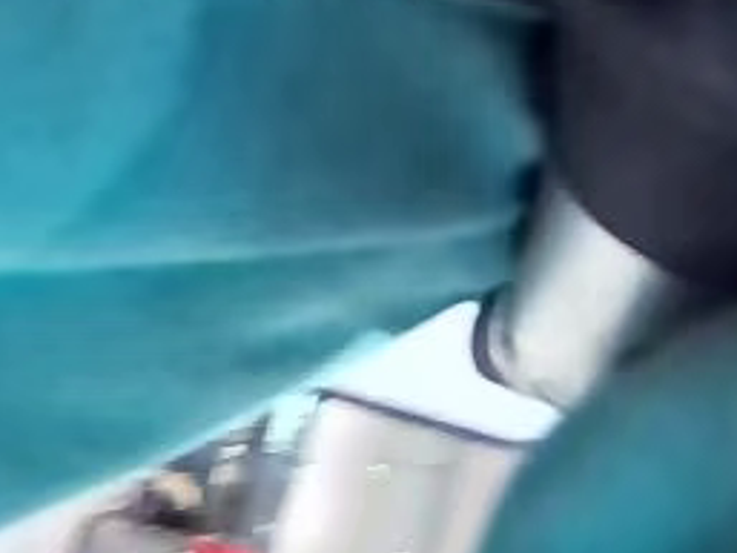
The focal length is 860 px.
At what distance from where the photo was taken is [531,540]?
7.4cm

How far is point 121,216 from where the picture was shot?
0.260ft

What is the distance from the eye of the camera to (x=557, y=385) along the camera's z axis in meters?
0.104

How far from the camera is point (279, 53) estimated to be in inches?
3.00

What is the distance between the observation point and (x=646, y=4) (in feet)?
0.206

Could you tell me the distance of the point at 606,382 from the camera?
10.0 centimetres

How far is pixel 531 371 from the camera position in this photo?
0.105 metres

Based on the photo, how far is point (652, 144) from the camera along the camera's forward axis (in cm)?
7.2

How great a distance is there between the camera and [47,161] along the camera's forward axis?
0.246 feet
